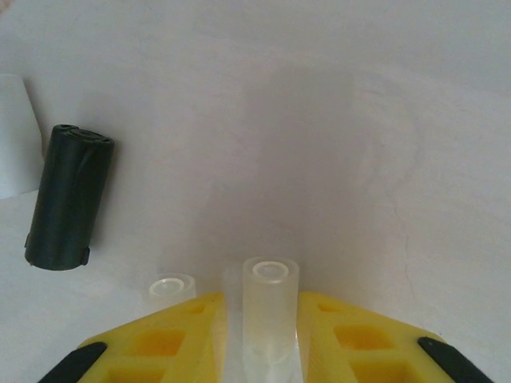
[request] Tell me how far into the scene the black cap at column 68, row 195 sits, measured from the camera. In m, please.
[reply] Roughly 0.080 m from the viewpoint.
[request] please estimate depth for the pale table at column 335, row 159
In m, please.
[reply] I'd say 0.083 m.
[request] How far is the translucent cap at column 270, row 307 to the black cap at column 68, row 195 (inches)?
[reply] I'd say 2.5 in.
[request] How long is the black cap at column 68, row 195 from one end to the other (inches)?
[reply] 1.5 in end to end.
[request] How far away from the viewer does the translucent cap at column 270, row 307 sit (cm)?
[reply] About 9.0 cm.
